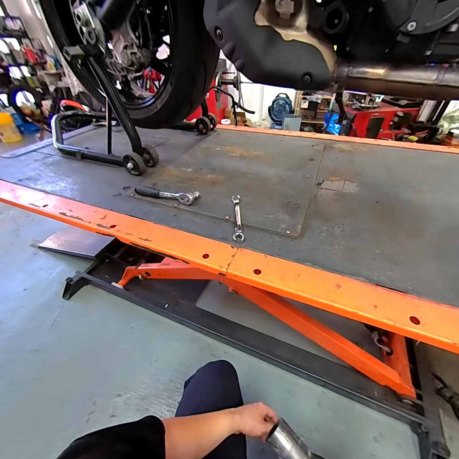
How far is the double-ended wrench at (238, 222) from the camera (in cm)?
54.2
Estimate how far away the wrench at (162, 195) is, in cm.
61.6
